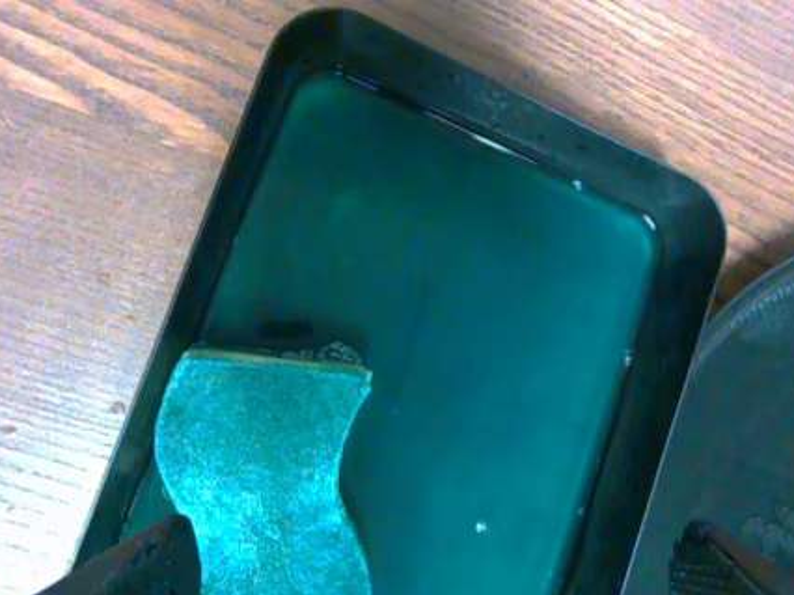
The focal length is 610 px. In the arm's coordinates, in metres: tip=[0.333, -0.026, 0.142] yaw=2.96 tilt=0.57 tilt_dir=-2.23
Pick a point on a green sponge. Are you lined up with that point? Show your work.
Green sponge: pixel (256, 413)
Where the gripper would land: (334, 445)
Gap right in the image ≈ -0.026 m
Gap up in the image ≈ 0.011 m
Image right, in the arm's axes = (cos(yaw), sin(yaw)) = (cos(2.96), sin(2.96)) = (-0.984, 0.181)
Image up, in the arm's axes = (-sin(yaw), cos(yaw)) = (-0.181, -0.984)
Move = gap right * image right + gap up * image up = -0.026 * (-0.984, 0.181) + 0.011 * (-0.181, -0.984) = (0.024, -0.016) m
Target = tip + move = (0.333, -0.026) + (0.024, -0.016) = (0.357, -0.042) m
Distance to move = sqrt(0.024^2 + (-0.016)^2) = 0.029 m
Lined up (within 0.02 m)? 0.029 >= 0.02, so no
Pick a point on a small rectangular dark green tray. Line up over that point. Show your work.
Small rectangular dark green tray: pixel (442, 232)
Where the gripper would land: (334, 445)
Gap right in the image ≈ 0.047 m
Gap up in the image ≈ 0.084 m
Image right, in the arm's axes = (cos(yaw), sin(yaw)) = (cos(2.96), sin(2.96)) = (-0.984, 0.181)
Image up, in the arm's axes = (-sin(yaw), cos(yaw)) = (-0.181, -0.984)
Move = gap right * image right + gap up * image up = 0.047 * (-0.984, 0.181) + 0.084 * (-0.181, -0.984) = (-0.061, -0.074) m
Target = tip + move = (0.333, -0.026) + (-0.061, -0.074) = (0.272, -0.100) m
Distance to move = sqrt((-0.061)^2 + (-0.074)^2) = 0.096 m
Lined up before the move (within 0.02 m)? 0.096 >= 0.02, so no
